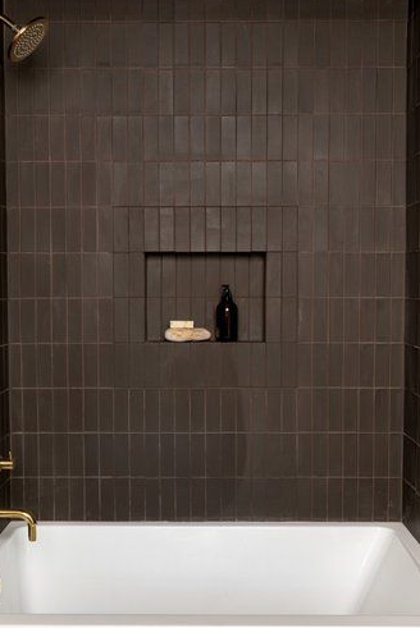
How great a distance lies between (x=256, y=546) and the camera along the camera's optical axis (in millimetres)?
2530

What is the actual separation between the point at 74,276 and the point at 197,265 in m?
0.42

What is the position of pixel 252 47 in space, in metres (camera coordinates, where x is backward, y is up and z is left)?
(-2.50, 0.86, -0.14)

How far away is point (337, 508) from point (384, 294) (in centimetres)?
73

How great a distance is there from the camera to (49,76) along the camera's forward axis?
8.23 ft

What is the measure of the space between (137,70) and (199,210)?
49 cm

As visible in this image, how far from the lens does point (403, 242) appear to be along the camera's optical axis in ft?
8.35

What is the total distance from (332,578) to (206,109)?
157cm

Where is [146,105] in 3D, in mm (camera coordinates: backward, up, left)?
(-2513, 678, 206)

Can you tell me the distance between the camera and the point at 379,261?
255cm

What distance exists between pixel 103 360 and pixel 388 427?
0.97 metres

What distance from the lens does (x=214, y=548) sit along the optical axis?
8.30ft

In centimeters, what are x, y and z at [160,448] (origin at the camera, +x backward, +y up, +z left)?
(-257, -45, 16)

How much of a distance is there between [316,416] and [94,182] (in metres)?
1.06

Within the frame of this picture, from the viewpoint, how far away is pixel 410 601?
82.9 inches

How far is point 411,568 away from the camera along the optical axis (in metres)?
2.21

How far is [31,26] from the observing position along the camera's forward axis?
6.64 feet

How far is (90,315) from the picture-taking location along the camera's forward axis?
8.39 ft
